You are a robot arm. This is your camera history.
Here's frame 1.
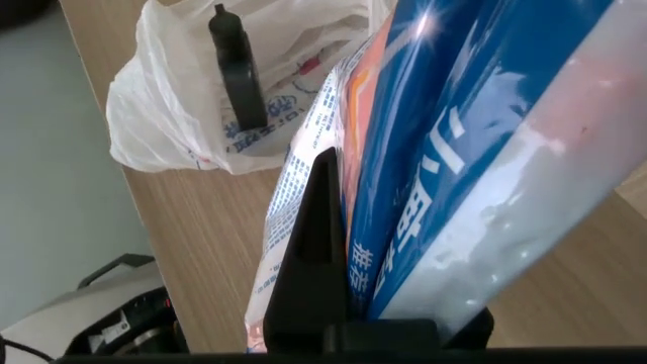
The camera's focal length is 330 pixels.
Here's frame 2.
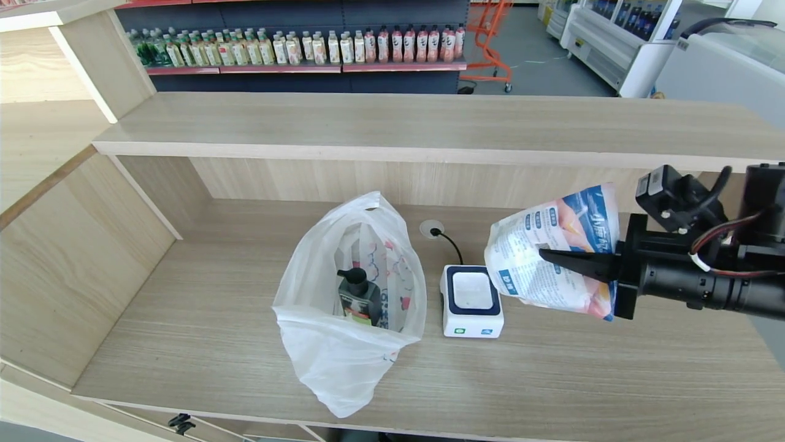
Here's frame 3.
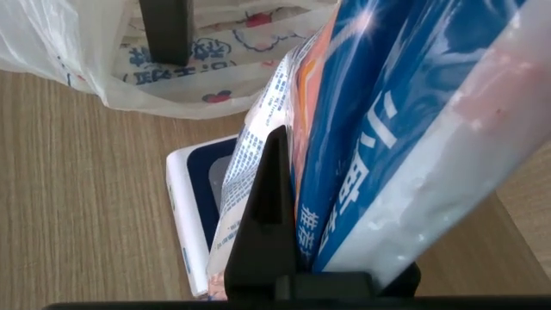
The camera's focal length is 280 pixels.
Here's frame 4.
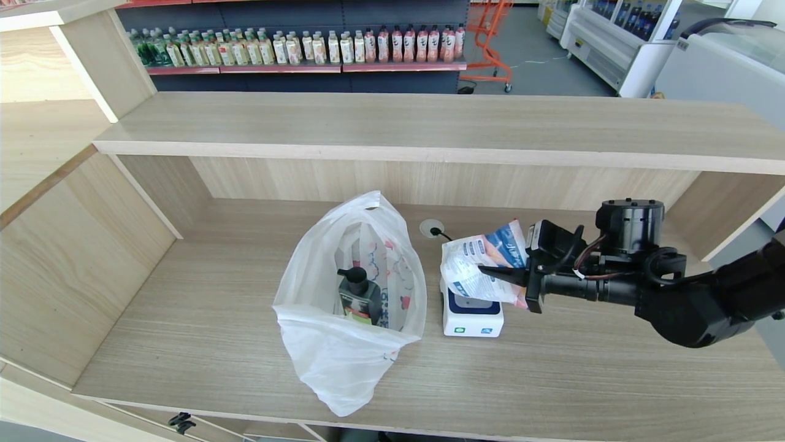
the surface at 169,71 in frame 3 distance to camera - 0.9 feet
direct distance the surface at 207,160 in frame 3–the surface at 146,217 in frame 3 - 0.2 feet
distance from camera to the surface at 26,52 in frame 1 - 4.8 feet
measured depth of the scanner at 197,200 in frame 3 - 0.7 feet
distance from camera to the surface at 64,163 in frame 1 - 4.0 feet
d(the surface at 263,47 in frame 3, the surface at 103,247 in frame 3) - 0.8 feet
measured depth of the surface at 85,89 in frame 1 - 4.5 feet
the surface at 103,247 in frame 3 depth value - 0.7 feet
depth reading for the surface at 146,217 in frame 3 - 0.7 feet
